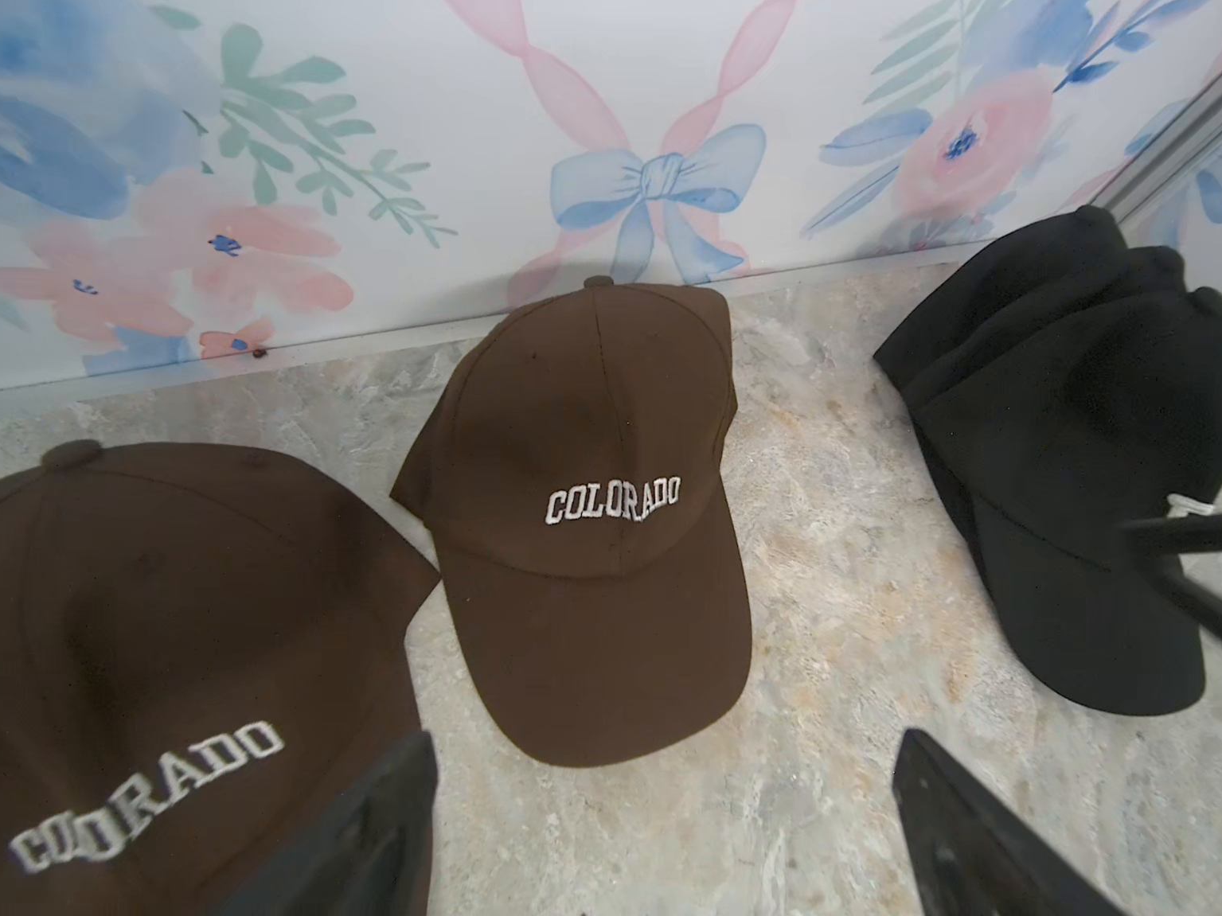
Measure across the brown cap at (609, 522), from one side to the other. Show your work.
Real size ≈ 16.3 cm
Opposite edges: (433, 534), (729, 514)
Size in pixels = √((729 - 433)² + (534 - 514)²) = 297 px
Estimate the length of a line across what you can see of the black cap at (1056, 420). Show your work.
Real size ≈ 24.7 cm
Opposite edges: (1017, 655), (1086, 244)
Size in pixels = √((1086 - 1017)² + (655 - 244)²) = 417 px
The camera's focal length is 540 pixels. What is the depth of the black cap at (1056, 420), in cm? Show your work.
Distance from the camera = focal length × real size / size in pixels = 540 × 24.7 / 417 = 32.0 cm
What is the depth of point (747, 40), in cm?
28.7
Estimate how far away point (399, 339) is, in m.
0.34
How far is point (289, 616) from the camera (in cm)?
20.4
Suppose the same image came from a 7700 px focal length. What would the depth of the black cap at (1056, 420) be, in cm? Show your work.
Distance from the camera = focal length × real size / size in pixels = 7700 × 24.7 / 417 = 456.1 cm
